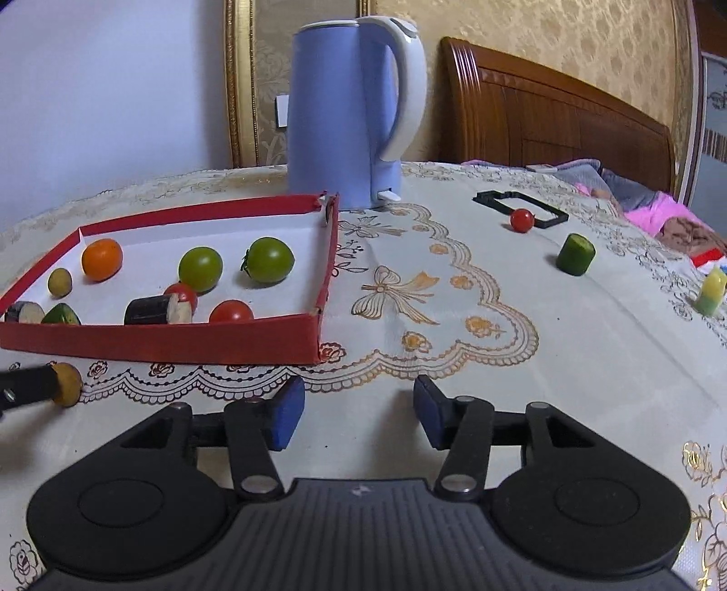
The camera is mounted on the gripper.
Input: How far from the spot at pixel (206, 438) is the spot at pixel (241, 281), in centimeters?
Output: 17.9 centimeters
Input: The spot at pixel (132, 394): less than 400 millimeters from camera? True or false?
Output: True
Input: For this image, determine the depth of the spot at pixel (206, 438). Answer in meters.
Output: 0.086 meters
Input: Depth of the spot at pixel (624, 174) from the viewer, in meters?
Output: 1.163 meters
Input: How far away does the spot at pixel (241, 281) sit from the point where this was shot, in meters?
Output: 0.250 meters
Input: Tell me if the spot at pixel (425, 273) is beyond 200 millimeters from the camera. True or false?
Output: True
